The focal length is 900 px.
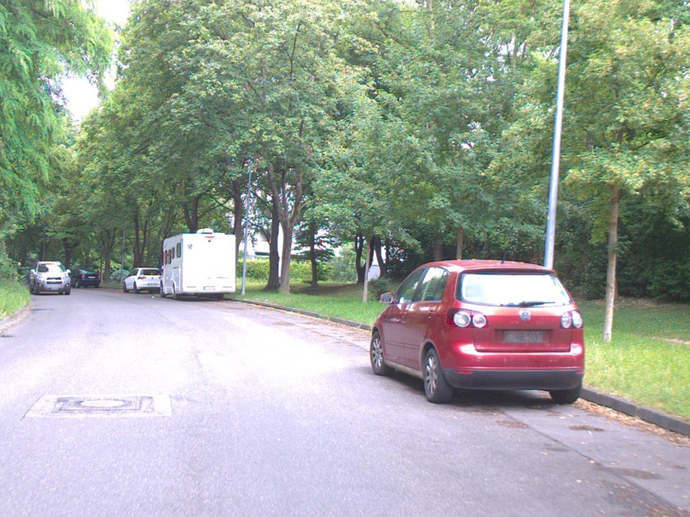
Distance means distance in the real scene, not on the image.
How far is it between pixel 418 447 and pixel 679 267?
22.2m

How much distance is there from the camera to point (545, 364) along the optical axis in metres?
9.64

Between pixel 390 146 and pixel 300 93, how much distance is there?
13784mm

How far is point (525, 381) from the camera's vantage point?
974 centimetres

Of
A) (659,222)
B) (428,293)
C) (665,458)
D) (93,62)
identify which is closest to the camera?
(665,458)

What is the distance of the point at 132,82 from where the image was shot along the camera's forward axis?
144 feet

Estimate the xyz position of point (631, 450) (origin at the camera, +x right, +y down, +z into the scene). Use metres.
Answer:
(2.38, 1.51, 7.55)

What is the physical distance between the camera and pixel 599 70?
1355 centimetres

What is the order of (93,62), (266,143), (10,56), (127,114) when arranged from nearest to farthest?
(10,56), (93,62), (266,143), (127,114)

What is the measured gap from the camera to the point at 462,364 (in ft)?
31.8

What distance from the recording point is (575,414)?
9456mm

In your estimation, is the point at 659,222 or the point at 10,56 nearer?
the point at 10,56

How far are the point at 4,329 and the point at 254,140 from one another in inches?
621

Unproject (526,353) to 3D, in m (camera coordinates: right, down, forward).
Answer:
(1.92, 0.97, 9.63)

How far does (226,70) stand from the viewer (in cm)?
3306

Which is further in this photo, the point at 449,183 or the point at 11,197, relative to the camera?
the point at 11,197

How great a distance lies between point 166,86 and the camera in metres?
39.3

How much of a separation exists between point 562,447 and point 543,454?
1.43 feet

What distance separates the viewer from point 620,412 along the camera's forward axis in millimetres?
9587

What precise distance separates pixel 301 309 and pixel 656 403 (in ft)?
65.7

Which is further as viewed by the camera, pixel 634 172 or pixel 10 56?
pixel 10 56

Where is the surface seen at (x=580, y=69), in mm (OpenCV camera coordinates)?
(3816, -2936, 14765)

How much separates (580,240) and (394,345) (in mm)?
21240
